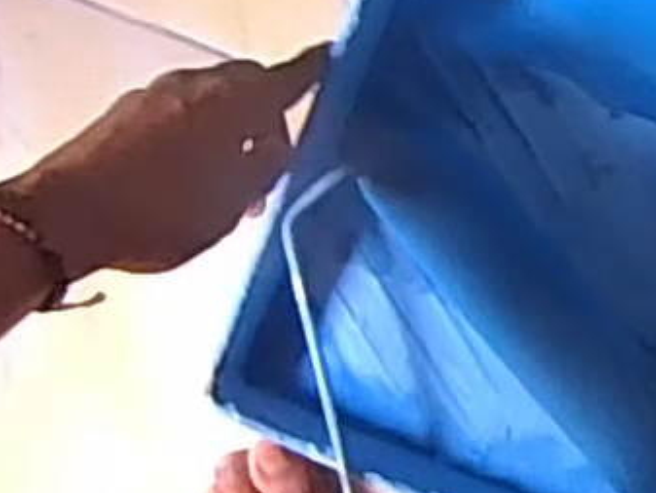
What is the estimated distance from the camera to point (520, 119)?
554 mm

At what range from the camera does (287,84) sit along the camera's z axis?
1.746ft

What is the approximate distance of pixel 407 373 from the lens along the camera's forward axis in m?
0.571

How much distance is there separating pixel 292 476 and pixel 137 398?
13.9 cm

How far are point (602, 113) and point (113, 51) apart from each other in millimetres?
256

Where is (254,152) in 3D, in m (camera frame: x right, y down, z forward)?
(-0.033, -0.044, 0.547)

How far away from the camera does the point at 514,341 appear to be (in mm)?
559

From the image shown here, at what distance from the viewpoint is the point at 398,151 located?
55.5 centimetres

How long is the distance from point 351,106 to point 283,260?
0.261 ft

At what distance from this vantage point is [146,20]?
61.5cm

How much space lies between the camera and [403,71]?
559mm

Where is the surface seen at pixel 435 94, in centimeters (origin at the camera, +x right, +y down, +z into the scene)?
(5.3, -7.5, 55.7)

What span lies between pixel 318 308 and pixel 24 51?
20.7cm

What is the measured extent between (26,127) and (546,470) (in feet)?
1.060

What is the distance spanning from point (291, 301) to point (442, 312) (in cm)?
7.6

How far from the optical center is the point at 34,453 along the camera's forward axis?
68.6 centimetres

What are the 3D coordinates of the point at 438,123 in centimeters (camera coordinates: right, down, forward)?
(5.5, -6.1, 55.6)

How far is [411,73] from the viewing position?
0.558m
